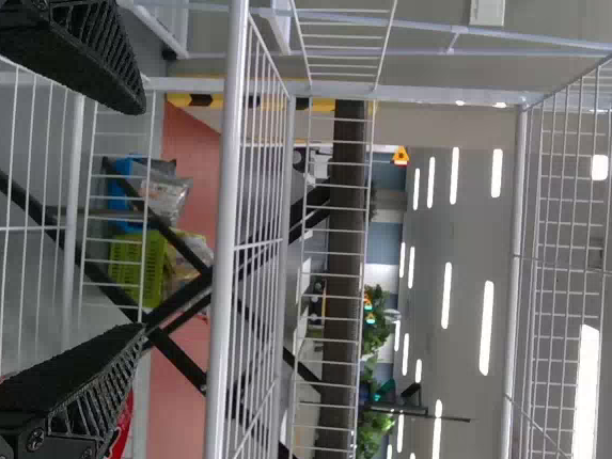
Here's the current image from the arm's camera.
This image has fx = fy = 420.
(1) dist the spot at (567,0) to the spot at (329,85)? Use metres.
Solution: About 1.384 metres
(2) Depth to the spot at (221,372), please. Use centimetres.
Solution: About 27.1 centimetres
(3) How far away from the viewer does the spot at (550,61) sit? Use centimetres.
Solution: About 140.4 centimetres
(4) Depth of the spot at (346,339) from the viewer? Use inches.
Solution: About 20.3 inches
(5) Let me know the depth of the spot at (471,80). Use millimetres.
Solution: About 1442 millimetres
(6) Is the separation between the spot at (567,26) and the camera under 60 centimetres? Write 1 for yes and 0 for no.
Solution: 0
